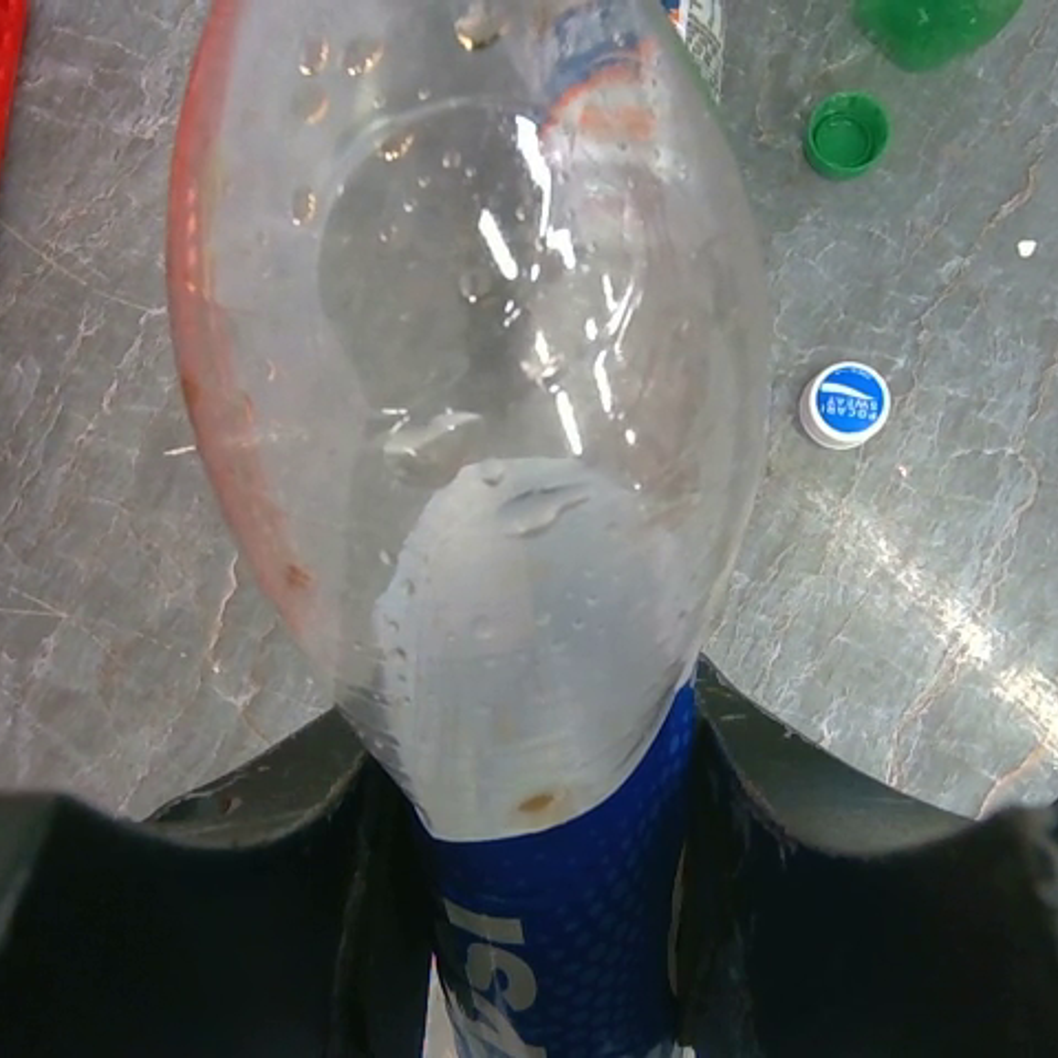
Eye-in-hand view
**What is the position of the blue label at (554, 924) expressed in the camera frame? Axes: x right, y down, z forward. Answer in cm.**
(-0.1, 4.0, 8.7)

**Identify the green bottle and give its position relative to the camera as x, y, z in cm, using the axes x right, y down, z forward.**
(13.1, -18.2, 31.3)

